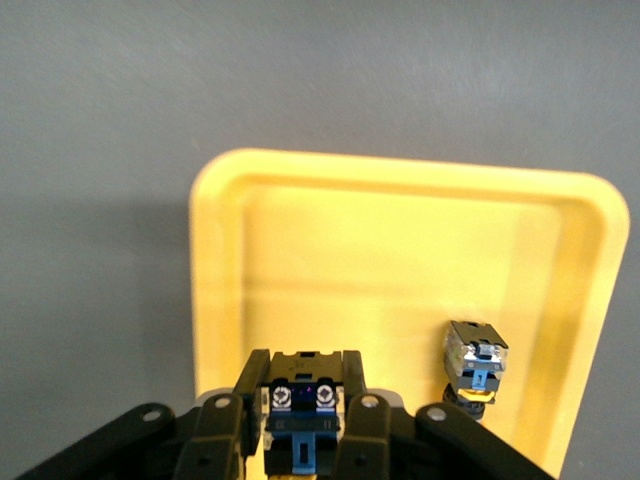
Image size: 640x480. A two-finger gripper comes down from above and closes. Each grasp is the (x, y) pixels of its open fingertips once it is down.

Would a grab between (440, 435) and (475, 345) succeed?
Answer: No

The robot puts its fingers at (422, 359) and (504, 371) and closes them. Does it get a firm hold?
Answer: Yes

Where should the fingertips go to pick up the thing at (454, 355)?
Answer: [[458, 409], [481, 309]]

